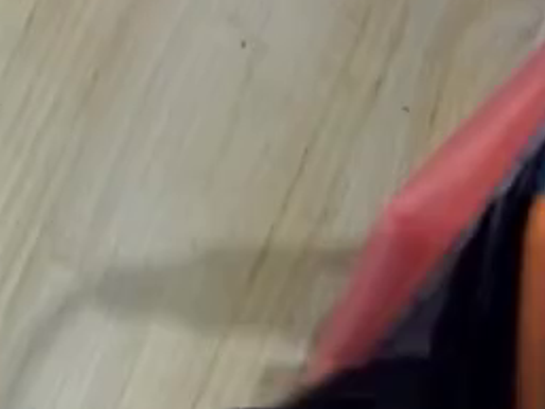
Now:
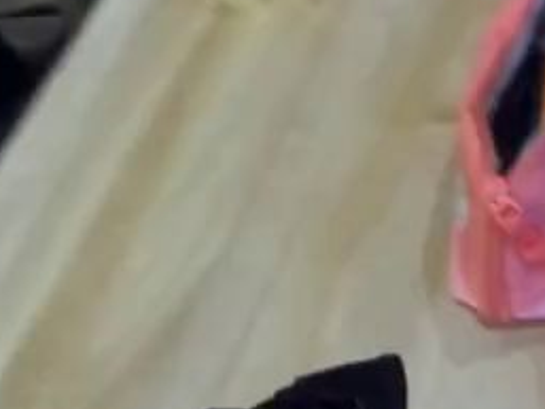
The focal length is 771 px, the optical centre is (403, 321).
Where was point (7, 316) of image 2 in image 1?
out of view
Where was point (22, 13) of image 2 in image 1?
out of view
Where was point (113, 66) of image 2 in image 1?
out of view
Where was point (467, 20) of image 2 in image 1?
[400, 49]
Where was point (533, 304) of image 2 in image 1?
out of view
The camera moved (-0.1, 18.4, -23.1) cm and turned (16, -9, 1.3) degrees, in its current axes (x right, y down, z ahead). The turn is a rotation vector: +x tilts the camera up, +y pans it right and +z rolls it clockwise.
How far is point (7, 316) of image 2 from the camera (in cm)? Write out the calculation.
Match in image 1: out of view, so can't triangulate
Depth by eye ≈ 47.2 cm
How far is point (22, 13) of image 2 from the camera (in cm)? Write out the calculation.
Match in image 1: out of view, so can't triangulate
Depth by eye ≈ 163.3 cm
